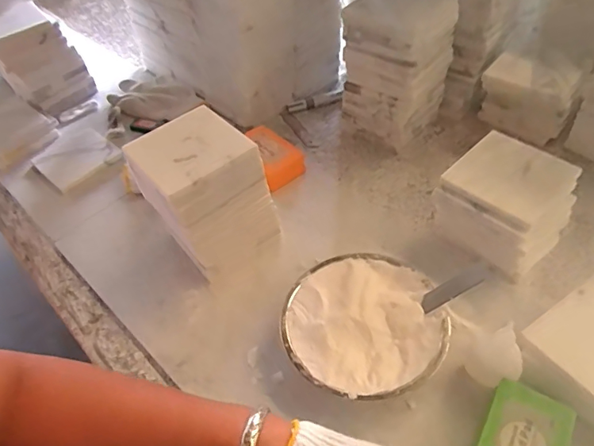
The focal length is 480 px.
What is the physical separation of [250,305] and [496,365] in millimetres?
246

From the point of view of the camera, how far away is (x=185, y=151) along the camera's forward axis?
47.7 centimetres

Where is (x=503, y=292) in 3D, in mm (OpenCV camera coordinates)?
(213, 72, 498)

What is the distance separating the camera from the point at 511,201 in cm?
47.6

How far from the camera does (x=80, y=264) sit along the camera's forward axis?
0.59m

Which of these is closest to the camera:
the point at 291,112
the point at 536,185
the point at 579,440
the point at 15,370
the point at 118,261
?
the point at 15,370

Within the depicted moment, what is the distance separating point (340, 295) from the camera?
46.0 cm

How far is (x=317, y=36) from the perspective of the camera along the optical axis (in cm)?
73.8

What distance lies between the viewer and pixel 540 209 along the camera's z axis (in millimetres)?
465

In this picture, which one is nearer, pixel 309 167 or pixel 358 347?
pixel 358 347

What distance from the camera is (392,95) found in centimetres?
62.4

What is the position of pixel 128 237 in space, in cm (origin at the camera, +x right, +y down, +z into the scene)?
(-21.2, 1.9, 60.6)

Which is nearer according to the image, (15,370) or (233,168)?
(15,370)

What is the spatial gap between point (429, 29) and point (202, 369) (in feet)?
1.48

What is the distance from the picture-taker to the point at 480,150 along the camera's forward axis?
52.4 centimetres

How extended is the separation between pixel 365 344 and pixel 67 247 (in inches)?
15.87

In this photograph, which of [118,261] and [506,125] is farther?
[506,125]

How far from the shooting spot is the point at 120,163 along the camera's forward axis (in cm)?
70.3

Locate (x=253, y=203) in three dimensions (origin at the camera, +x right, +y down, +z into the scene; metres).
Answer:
(-0.047, -0.021, 0.520)

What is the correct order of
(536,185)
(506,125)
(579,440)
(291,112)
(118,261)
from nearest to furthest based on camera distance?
(579,440), (536,185), (118,261), (506,125), (291,112)

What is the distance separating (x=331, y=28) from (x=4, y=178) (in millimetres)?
544

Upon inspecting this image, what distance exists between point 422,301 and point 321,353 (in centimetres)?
10.9

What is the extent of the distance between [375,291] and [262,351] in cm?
12.5
